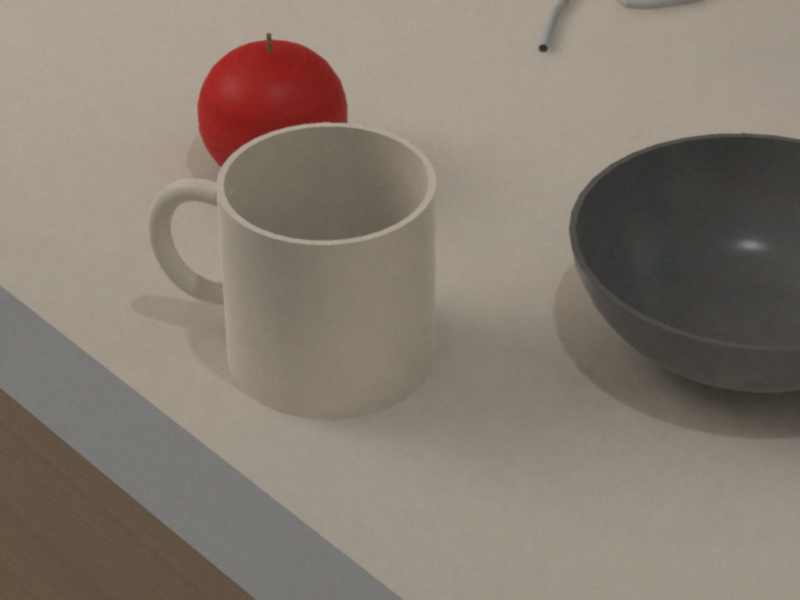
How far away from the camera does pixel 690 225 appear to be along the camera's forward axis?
1.03 m

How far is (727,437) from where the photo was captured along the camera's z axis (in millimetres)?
940

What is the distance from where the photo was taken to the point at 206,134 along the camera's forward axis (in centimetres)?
106.9

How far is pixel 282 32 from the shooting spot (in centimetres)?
121.2

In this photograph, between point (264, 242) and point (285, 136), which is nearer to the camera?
point (264, 242)

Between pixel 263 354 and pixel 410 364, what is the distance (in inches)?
2.48

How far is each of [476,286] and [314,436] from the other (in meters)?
0.13

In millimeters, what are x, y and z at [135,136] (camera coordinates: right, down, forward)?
(-133, -82, 1130)

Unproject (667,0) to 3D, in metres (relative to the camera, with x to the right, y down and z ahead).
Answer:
(0.146, -0.164, 1.229)

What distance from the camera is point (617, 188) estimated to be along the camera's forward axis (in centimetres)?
101.2

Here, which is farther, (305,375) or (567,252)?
(567,252)

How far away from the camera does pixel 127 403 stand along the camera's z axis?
0.46 m

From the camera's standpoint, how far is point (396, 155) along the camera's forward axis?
962mm

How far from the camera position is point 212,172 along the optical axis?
43.42 inches

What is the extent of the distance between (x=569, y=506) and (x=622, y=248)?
15.3 centimetres

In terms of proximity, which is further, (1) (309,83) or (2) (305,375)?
(1) (309,83)

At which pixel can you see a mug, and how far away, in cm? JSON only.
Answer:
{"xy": [318, 295], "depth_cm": 91.2}

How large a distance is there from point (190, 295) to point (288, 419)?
7.8 cm
